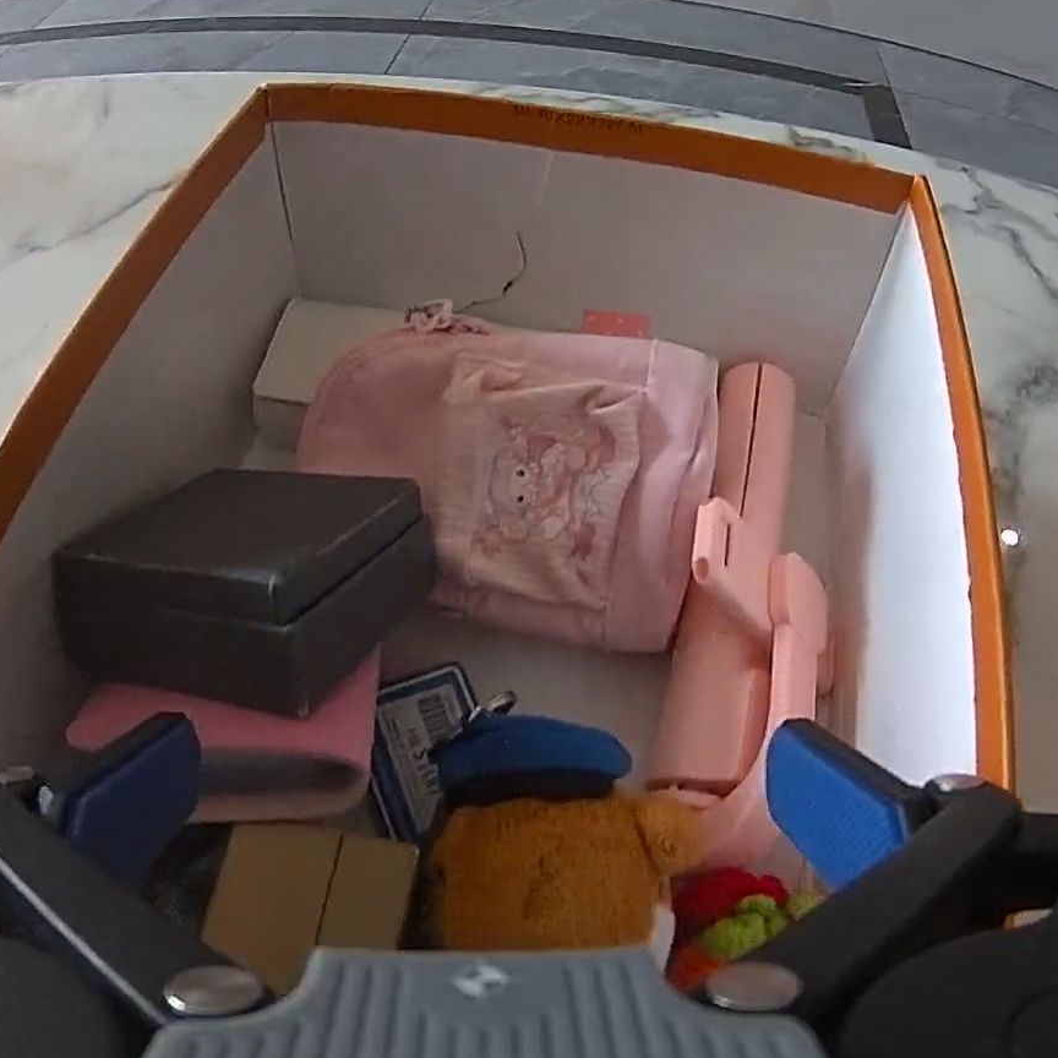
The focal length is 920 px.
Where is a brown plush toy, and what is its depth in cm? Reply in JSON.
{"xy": [525, 872], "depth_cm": 18.4}
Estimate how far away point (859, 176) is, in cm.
25.2
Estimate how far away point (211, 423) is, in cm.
28.8
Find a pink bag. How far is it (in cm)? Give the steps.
Position in the image: (560, 458)
Edge pixels: (304, 427), (697, 509)
Apparent size = sqrt((697 - 304)^2 + (509 - 427)^2) = 401 px
Physical size ≈ 11.8 cm
Depth = focal length * physical size / apparent size = 920 * 11.8 / 401 = 27.1 cm
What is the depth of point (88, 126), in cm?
47.4
